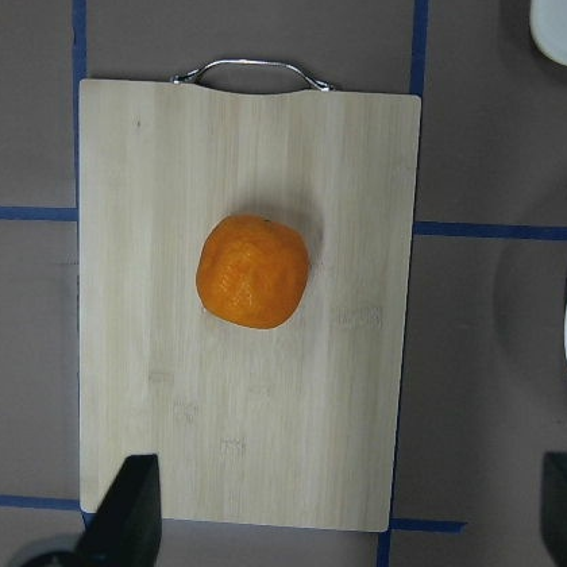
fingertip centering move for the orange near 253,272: 4.1 centimeters to the left and 1.5 centimeters up
